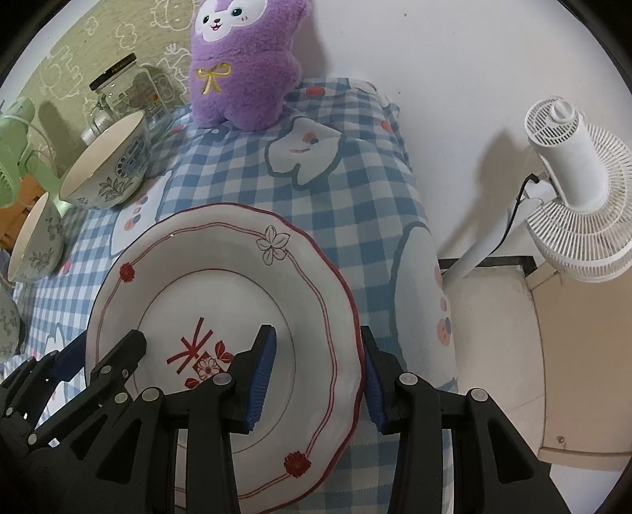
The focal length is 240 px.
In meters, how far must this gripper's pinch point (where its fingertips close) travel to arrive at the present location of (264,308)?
0.033

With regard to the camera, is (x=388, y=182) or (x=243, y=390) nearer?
(x=243, y=390)

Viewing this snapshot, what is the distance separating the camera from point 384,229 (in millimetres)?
147

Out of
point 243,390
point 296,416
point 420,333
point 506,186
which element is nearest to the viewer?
point 243,390

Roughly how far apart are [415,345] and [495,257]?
0.975 meters

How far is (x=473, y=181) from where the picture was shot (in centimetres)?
43.8

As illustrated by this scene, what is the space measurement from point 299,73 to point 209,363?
0.847 ft

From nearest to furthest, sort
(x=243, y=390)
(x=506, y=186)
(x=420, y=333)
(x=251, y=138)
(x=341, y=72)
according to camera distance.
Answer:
(x=243, y=390), (x=420, y=333), (x=251, y=138), (x=341, y=72), (x=506, y=186)

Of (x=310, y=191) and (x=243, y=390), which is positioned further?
(x=310, y=191)

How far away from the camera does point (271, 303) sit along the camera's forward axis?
13.1cm

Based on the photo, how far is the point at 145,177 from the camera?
213 mm

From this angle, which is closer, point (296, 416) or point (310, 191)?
point (296, 416)

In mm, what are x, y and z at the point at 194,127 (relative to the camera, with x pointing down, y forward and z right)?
(-183, 242, -152)

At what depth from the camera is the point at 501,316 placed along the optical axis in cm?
78.1

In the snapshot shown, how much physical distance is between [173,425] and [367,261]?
12.9 centimetres

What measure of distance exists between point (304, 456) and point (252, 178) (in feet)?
0.630

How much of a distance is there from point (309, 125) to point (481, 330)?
0.950 m

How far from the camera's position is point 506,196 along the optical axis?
1.516 feet

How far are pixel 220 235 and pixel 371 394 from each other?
0.115 m

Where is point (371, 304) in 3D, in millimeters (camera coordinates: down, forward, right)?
(19, 134, 32)

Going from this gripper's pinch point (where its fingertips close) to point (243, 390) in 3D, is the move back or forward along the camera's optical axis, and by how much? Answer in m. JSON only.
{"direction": "back", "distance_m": 0.056}

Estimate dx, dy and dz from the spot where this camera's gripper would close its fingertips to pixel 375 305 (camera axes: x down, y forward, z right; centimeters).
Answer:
(-1.7, 0.4, 3.3)

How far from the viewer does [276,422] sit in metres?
0.108

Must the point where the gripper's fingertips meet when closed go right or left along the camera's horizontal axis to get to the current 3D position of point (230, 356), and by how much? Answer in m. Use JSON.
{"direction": "left", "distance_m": 0.048}

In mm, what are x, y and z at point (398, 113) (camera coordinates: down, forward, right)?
(-253, 313, 135)

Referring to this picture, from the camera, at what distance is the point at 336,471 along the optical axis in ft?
0.316

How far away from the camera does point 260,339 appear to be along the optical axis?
0.343 ft
